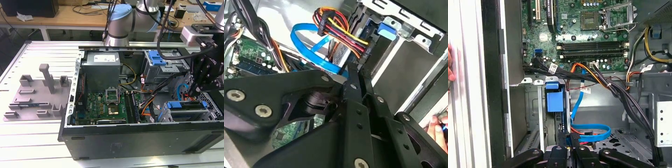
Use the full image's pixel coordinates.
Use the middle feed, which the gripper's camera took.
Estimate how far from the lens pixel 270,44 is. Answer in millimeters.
I'd say 256 mm.
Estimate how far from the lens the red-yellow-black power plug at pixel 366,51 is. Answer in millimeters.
I'd say 181 mm.
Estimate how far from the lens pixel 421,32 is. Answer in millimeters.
I'd say 168 mm.
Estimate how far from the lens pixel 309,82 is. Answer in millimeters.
I'd say 102 mm.
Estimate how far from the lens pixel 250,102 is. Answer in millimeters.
I'd say 71 mm.
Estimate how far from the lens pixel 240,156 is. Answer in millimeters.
I'd say 63 mm.
